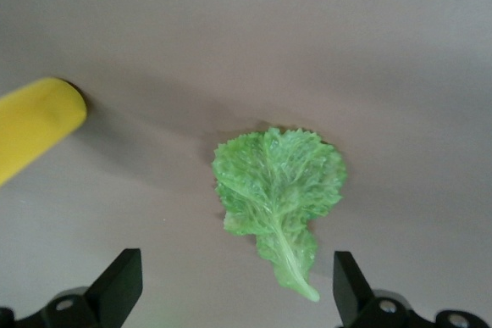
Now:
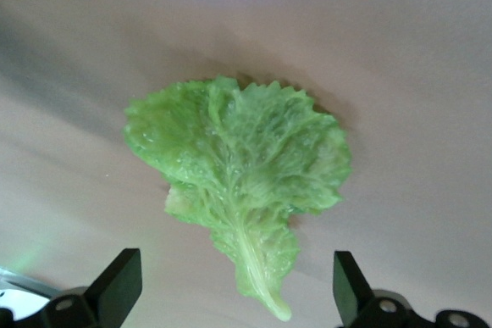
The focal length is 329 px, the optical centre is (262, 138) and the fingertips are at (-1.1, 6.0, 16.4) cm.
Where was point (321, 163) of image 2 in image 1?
[328, 175]
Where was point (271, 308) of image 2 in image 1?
[306, 291]
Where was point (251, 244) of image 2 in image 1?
[287, 243]
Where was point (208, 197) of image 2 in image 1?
[256, 213]
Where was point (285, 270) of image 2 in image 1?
[310, 263]
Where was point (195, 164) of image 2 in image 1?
[252, 184]
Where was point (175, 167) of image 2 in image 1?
[241, 186]
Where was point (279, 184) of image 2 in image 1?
[305, 191]
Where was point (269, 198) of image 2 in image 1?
[300, 201]
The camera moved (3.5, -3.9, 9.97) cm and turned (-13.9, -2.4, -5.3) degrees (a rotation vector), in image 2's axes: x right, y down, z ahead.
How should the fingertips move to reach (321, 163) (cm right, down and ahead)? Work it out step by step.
Same point in image 1: (328, 175)
Lens distortion: small
With the camera's turn undone = (328, 175) rotated by (13.9, 2.4, 5.3) degrees = (342, 102)
Shift in y = 102 - 163 = -61 px
Pixels from centre = 102 - 138 = -36 px
Depth = (focal length × move down - pixels from centre × move ahead) / shift = (329 × (-3.9) - (-36) × 9.97) / (-61) = (-1283.1 - (-358.92)) / (-61) = -924.18 / (-61) = 15.2 cm
Right of the camera = (x - centre x) × depth / focal length = (321 - 262) × 15.2 / 329 = 2.7 cm
Down from the camera = (y - centre y) × depth / focal length = (163 - 138) × 15.2 / 329 = 1.2 cm
Offset = (right, down, depth) - fingertips = (2.7, 1.2, 15.2) - (-1.1, 6.0, 16.4) = (3.8, -4.8, -1.2) cm
Would the fingertips close on that exact spot? no
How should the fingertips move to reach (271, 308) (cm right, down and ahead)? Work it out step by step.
Same point in image 1: (306, 291)
Lens distortion: small
With the camera's turn undone = (306, 291) rotated by (13.9, 2.4, 5.3) degrees = (306, 206)
Shift in y = 206 - 308 = -102 px
Pixels from centre = 206 - 138 = 68 px
Depth = (focal length × move down - pixels from centre × move ahead) / shift = (329 × (-3.9) - 68 × 9.97) / (-102) = (-1283.1 - 677.96) / (-102) = -1961.06 / (-102) = 19.2 cm
Right of the camera = (x - centre x) × depth / focal length = (271 - 262) × 19.2 / 329 = 0.5 cm
Down from the camera = (y - centre y) × depth / focal length = (308 - 138) × 19.2 / 329 = 9.9 cm
Offset = (right, down, depth) - fingertips = (0.5, 9.9, 19.2) - (-1.1, 6.0, 16.4) = (1.6, 3.9, 2.8) cm
Would the fingertips close on that exact spot? no
